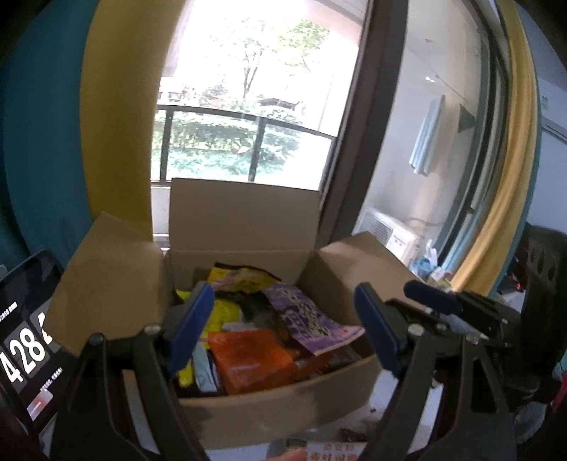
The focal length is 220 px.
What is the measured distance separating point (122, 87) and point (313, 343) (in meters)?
0.352

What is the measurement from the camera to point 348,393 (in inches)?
7.94

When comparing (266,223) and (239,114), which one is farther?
(239,114)

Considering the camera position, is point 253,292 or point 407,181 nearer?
point 253,292

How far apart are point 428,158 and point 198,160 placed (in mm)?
1695

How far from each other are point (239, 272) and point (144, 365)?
0.804ft

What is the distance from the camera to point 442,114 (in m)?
1.102

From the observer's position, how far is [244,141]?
1.567 metres

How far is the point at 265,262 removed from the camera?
0.374 m

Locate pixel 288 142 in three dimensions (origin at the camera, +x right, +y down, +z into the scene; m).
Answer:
(0.049, -0.753, 1.758)

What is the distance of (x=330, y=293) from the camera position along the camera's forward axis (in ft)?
1.166

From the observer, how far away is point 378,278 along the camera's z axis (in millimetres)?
320

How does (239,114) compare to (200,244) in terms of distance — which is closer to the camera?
(200,244)

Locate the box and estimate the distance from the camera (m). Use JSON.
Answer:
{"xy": [276, 408], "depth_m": 0.154}

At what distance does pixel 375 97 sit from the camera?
0.302 meters

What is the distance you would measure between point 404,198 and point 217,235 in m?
1.888

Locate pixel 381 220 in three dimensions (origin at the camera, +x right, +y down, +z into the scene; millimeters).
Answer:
(984, -106, 2046)

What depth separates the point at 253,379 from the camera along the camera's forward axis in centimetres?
19.5
